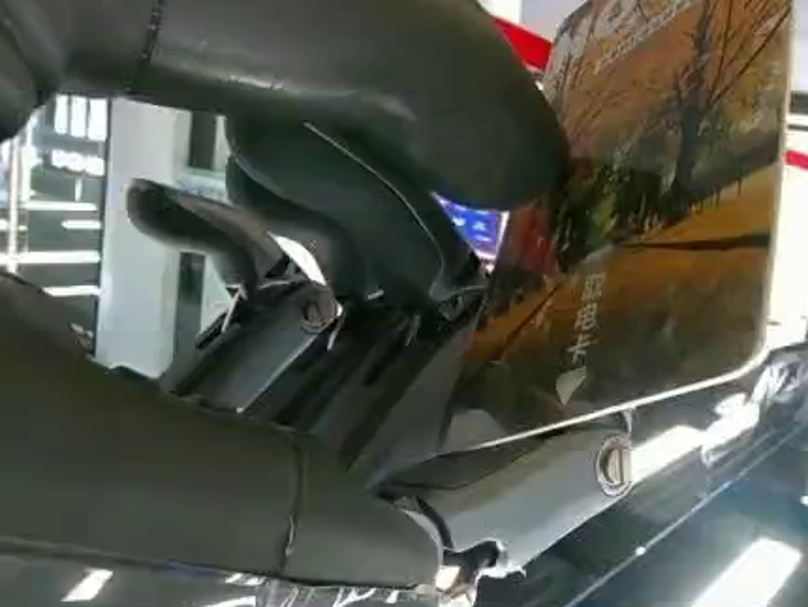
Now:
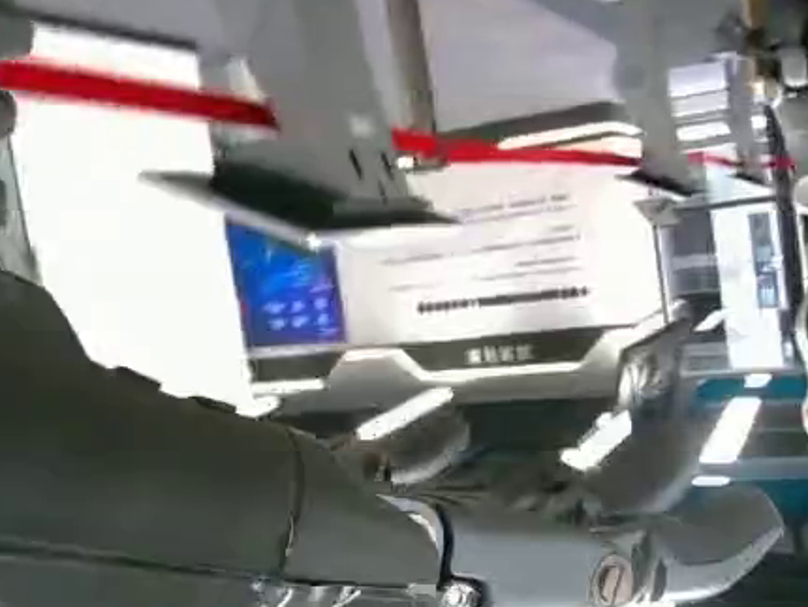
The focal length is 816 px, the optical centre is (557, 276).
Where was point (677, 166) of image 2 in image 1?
out of view
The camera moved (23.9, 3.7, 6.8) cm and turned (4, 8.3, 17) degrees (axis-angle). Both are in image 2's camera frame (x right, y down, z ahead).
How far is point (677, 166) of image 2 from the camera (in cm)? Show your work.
In image 1: out of view, so can't triangulate
Estimated depth ≈ 316.1 cm
